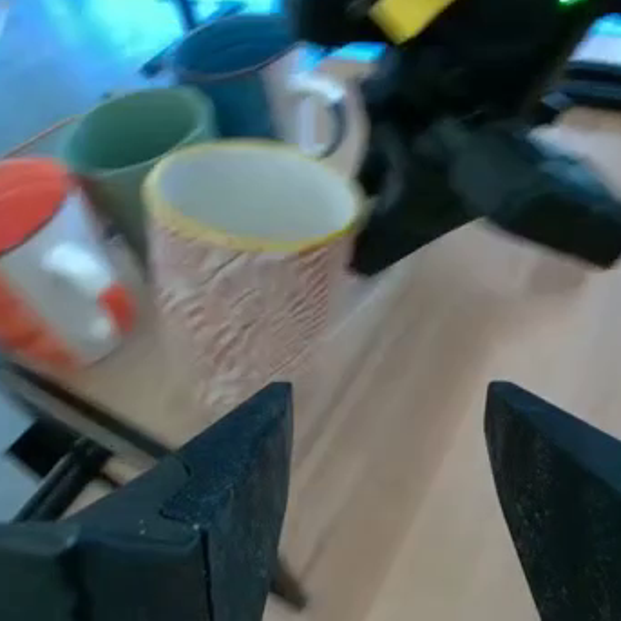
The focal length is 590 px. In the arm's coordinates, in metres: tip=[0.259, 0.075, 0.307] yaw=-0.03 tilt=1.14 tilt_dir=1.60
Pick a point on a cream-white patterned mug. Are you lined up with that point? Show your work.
Cream-white patterned mug: pixel (274, 261)
Where the gripper would land, going straight down: below the picture
Offset right in the picture ≈ -0.036 m
Offset up in the picture ≈ 0.089 m
Picture right, in the arm's axes = (cos(yaw), sin(yaw)) = (cos(-0.03), sin(-0.03)) = (1.000, -0.030)
Picture up, in the arm's axes = (-sin(yaw), cos(yaw)) = (0.030, 1.000)
Move = offset right · picture right + offset up · picture up = -0.036 · (1.000, -0.030) + 0.089 · (0.030, 1.000) = (-0.033, 0.090) m
Goal = tip + move = (0.259, 0.075) + (-0.033, 0.090) = (0.226, 0.165) m
Distance to move = √((-0.033)² + 0.090²) = 0.096 m
Lined up (within 0.02 m)? 0.096 ≥ 0.02, so no
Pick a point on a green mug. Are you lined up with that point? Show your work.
Green mug: pixel (149, 122)
Where the gripper would land, going straight down: below the picture
Offset right in the picture ≈ -0.138 m
Offset up in the picture ≈ 0.280 m
Picture right, in the arm's axes = (cos(yaw), sin(yaw)) = (cos(-0.03), sin(-0.03)) = (1.000, -0.030)
Picture up, in the arm's axes = (-sin(yaw), cos(yaw)) = (0.030, 1.000)
Move = offset right · picture right + offset up · picture up = -0.138 · (1.000, -0.030) + 0.280 · (0.030, 1.000) = (-0.130, 0.284) m
Goal = tip + move = (0.259, 0.075) + (-0.130, 0.284) = (0.129, 0.359) m
Distance to move = √((-0.130)² + 0.284²) = 0.312 m
Lined up (within 0.02 m)? 0.312 ≥ 0.02, so no
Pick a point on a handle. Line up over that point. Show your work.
Handle: pixel (71, 265)
Where the gripper would land, going straight down: below the picture
Offset right in the picture ≈ -0.150 m
Offset up in the picture ≈ 0.151 m
Picture right, in the arm's axes = (cos(yaw), sin(yaw)) = (cos(-0.03), sin(-0.03)) = (1.000, -0.030)
Picture up, in the arm's axes = (-sin(yaw), cos(yaw)) = (0.030, 1.000)
Move = offset right · picture right + offset up · picture up = -0.150 · (1.000, -0.030) + 0.151 · (0.030, 1.000) = (-0.145, 0.155) m
Goal = tip + move = (0.259, 0.075) + (-0.145, 0.155) = (0.114, 0.230) m
Distance to move = √((-0.145)² + 0.155²) = 0.212 m
Already lined up (within 0.02 m)? 0.212 ≥ 0.02, so no
